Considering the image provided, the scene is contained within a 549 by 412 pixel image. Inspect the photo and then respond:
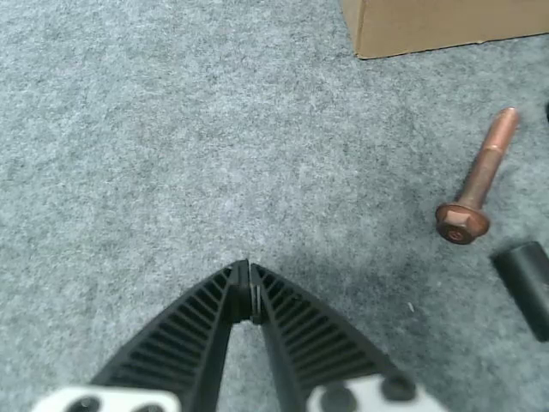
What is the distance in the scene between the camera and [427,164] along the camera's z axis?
6.46 inches

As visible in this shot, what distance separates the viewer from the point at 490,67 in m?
0.175

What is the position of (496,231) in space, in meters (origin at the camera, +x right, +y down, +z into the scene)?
(0.090, 0.012, 0.154)

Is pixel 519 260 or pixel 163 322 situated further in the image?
pixel 519 260

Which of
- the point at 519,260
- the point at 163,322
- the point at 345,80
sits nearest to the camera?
the point at 163,322

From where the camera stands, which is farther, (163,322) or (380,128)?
(380,128)

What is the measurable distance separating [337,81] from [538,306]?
0.119 meters

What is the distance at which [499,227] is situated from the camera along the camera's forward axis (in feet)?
0.505

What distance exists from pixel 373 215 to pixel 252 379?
7.9 cm

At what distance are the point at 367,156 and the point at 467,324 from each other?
0.248ft

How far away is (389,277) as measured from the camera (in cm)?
15.2

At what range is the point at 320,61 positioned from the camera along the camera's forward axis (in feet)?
0.602

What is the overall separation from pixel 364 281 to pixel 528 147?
0.089m

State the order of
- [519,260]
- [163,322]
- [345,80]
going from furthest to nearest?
[345,80] > [519,260] > [163,322]

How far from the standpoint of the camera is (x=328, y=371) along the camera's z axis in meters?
0.084

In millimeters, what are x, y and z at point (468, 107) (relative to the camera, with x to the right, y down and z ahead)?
(88, -41, 170)

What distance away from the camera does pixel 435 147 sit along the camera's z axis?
16.6 cm

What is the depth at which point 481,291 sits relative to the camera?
0.493 feet

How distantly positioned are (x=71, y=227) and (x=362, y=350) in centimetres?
13.3

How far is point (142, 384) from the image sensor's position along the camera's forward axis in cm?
8.1

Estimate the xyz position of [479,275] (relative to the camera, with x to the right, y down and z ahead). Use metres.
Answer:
(0.082, 0.028, 0.151)

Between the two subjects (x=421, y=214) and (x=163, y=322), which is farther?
(x=421, y=214)

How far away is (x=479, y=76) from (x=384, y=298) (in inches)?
4.24
